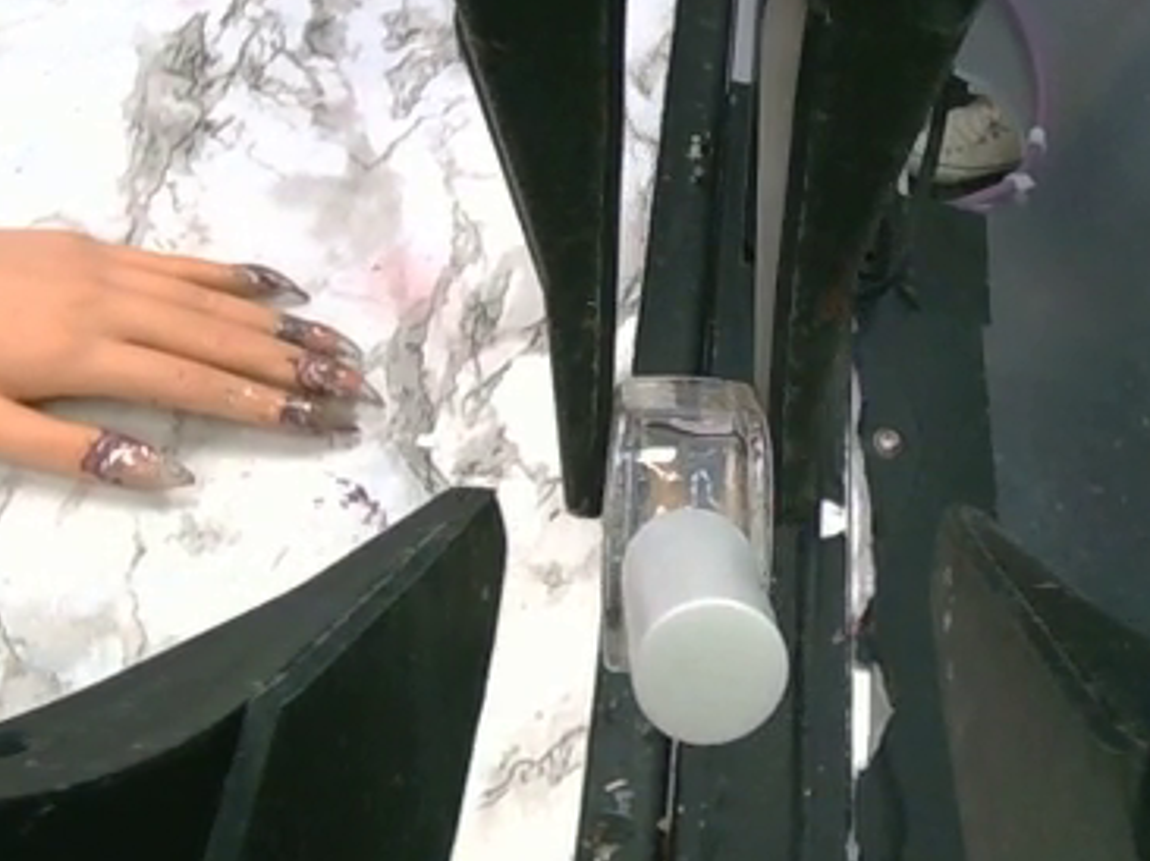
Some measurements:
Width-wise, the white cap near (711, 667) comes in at 1.4cm.
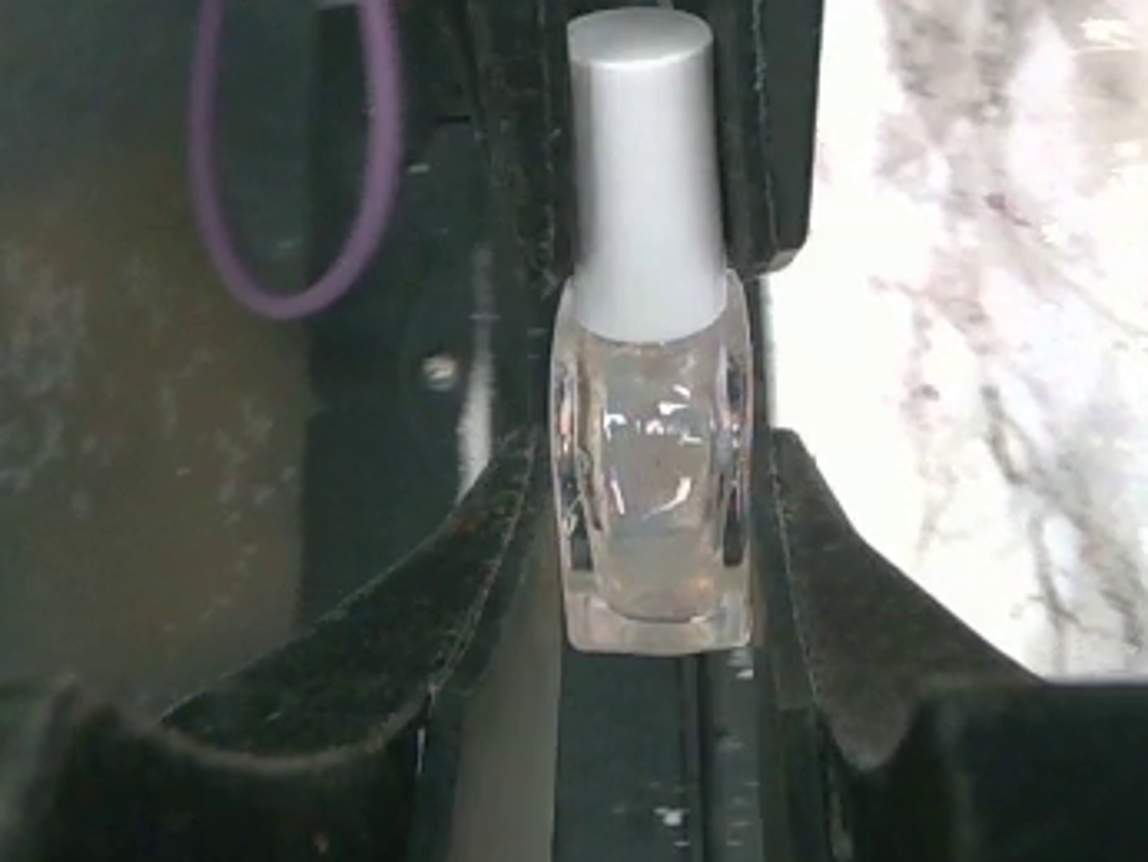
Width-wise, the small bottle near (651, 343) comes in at 2.0cm.
